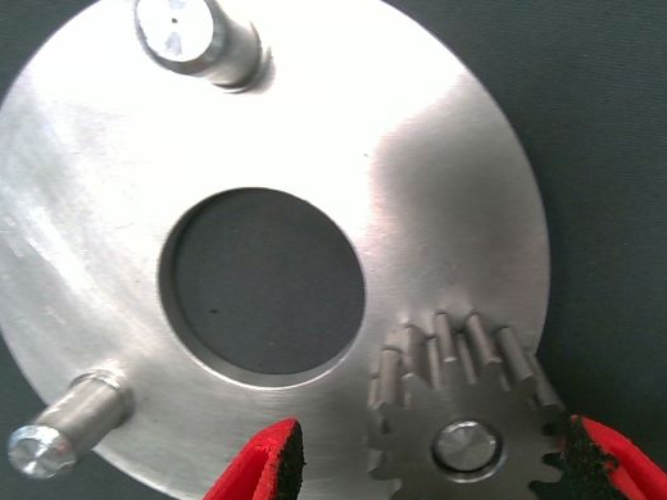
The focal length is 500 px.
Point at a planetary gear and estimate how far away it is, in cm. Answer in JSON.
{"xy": [462, 433], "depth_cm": 9.8}
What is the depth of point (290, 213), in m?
0.116
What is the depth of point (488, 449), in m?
0.099
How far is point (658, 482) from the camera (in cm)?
7.2
